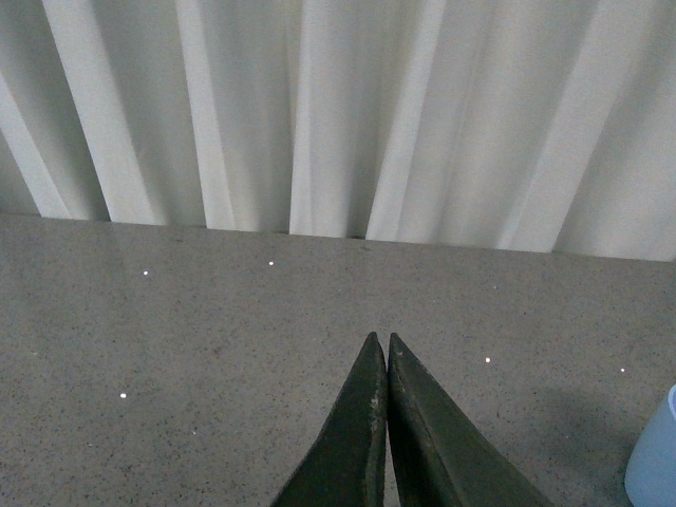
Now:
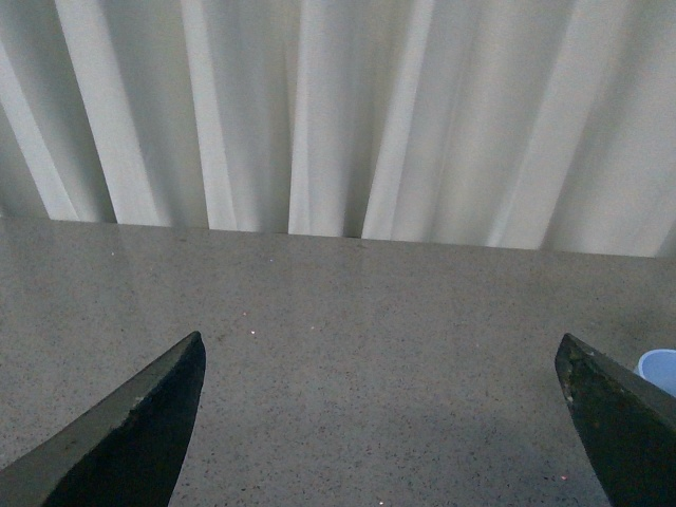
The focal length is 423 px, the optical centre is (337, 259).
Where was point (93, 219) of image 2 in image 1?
[86, 216]
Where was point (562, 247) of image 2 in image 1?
[576, 250]
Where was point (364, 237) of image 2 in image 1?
[369, 238]
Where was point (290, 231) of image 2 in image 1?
[292, 231]
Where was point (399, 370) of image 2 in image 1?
hidden
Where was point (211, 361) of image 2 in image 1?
[207, 377]
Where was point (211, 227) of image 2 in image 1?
[209, 226]
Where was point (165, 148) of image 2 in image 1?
[159, 144]
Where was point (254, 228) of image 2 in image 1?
[253, 228]
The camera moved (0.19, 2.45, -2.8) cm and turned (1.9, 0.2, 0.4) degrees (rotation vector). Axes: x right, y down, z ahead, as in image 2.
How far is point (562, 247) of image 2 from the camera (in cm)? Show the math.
In image 1: (576, 250)
Lens distortion: small
With the camera's turn undone = (576, 250) rotated by (-1.9, -0.2, -0.4) degrees = (574, 262)
Disparity in y = 262 − 247 = 15 px
Pixels from centre = 262 − 259 = 3 px
Depth = (focal length × move down − pixels from centre × move ahead) / disparity = (423 × 2.45 − 3 × (-2.8)) / 15 = (1036.35 − (-8.4)) / 15 = 1044.75 / 15 = 69.7 cm
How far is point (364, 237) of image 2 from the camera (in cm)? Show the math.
In image 1: (369, 238)
Lens distortion: small
With the camera's turn undone = (369, 238) rotated by (-1.9, -0.2, -0.4) degrees = (367, 252)
Disparity in y = 252 − 237 = 15 px
Pixels from centre = 252 − 259 = -7 px
Depth = (focal length × move down − pixels from centre × move ahead) / disparity = (423 × 2.45 − (-7) × (-2.8)) / 15 = (1036.35 − 19.6) / 15 = 1016.75 / 15 = 67.8 cm
